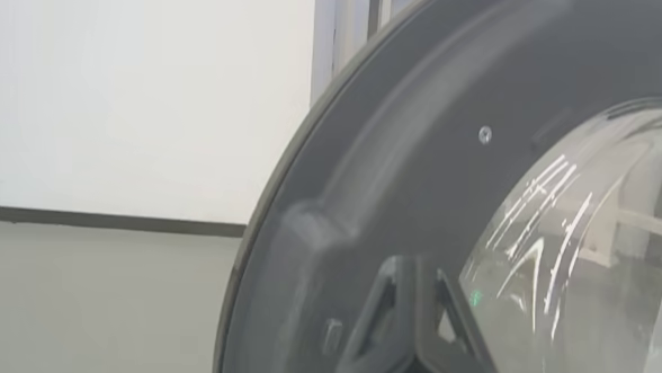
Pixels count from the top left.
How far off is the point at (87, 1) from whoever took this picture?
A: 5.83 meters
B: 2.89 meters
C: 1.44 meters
C
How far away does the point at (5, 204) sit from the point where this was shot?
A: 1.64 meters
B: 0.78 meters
A
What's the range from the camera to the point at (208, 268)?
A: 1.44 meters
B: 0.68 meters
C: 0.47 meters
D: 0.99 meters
A
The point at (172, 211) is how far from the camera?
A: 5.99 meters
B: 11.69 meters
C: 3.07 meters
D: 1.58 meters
D
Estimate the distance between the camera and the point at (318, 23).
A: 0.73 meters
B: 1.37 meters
B
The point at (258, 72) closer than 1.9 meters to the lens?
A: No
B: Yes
B
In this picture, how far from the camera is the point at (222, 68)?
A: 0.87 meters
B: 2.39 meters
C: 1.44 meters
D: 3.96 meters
C
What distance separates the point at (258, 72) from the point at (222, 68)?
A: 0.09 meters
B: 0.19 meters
A
